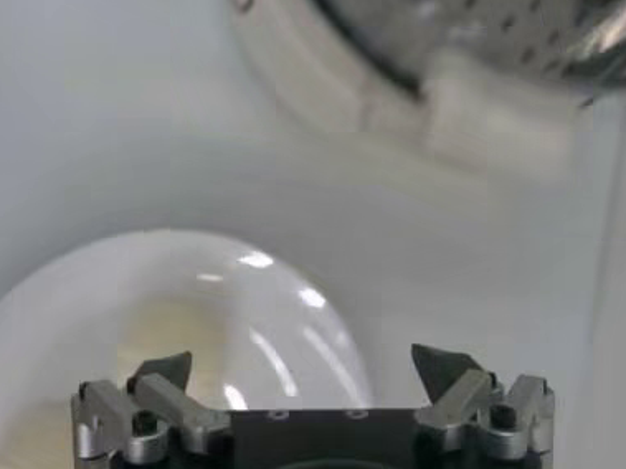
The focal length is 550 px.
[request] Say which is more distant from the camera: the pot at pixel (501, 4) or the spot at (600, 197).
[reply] The spot at (600, 197)
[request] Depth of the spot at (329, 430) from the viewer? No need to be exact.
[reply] 16 centimeters
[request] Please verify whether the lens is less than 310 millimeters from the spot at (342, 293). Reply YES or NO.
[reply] NO
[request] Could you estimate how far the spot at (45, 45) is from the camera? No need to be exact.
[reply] 37 centimeters
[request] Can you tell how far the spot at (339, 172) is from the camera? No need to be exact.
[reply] 45 centimeters
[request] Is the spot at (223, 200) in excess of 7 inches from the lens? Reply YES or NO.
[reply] YES
